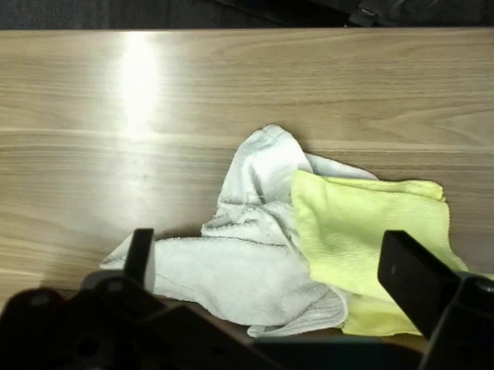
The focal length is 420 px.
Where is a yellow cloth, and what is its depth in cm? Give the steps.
Pixel: (349, 208)
Edges: (370, 335), (383, 181)
Apparent size = sqrt((383 - 370)**2 + (335 - 181)**2) = 155 px
Real size ~ 15.0 cm
Distance = focal length * real size / apparent size = 420 * 15.0 / 155 = 40.6 cm
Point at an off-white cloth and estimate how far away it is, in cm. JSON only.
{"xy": [234, 269], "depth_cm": 42.4}
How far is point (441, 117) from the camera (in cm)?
40.0
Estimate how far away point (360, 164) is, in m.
0.422
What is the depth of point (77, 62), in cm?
46.6
